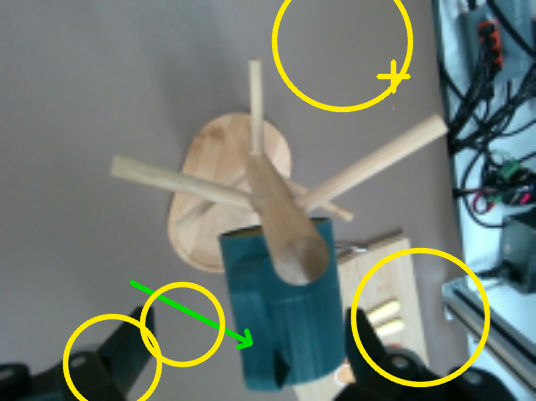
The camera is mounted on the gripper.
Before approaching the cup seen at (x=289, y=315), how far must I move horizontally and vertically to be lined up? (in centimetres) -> Move 2.0 centimeters to the right and 0.5 centimeters up.
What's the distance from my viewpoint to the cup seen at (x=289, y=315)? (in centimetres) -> Its depth is about 16.4 centimeters.
